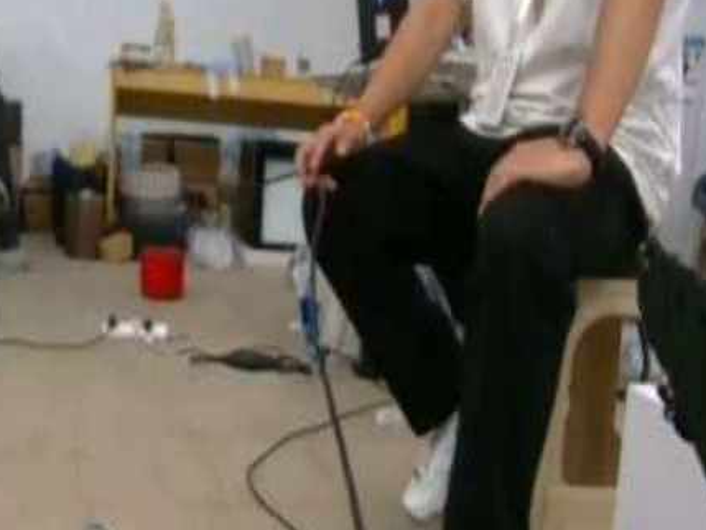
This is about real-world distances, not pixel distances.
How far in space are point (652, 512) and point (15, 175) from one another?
11.578 feet

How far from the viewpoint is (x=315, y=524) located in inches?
60.76

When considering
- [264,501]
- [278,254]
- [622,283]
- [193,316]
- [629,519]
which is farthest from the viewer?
[278,254]

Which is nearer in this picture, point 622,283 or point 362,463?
point 622,283

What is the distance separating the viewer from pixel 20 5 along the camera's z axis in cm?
454.7

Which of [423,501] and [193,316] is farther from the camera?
[193,316]

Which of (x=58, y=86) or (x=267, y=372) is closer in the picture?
(x=267, y=372)

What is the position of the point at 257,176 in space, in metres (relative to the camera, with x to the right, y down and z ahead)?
(-0.529, -0.359, 4.340)

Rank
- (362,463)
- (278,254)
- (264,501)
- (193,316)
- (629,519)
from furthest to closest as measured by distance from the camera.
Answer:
(278,254)
(193,316)
(362,463)
(264,501)
(629,519)

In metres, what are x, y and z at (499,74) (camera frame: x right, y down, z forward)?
(0.258, -0.258, 1.502)

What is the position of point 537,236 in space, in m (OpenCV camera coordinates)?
(0.241, -0.028, 1.107)

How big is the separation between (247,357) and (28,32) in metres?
2.90

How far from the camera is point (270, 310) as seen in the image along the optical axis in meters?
3.24

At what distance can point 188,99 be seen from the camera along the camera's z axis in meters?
4.31

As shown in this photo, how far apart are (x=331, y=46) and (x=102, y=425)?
3.55 metres

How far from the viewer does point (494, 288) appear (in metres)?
1.12

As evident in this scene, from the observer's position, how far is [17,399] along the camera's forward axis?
6.399 feet

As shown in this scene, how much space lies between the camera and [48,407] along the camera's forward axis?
1930mm

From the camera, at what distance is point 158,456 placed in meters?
1.74

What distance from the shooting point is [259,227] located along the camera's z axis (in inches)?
169.07

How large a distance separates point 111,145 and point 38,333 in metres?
1.71

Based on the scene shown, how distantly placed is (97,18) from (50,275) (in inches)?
68.27

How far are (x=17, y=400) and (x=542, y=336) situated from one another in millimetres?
1397
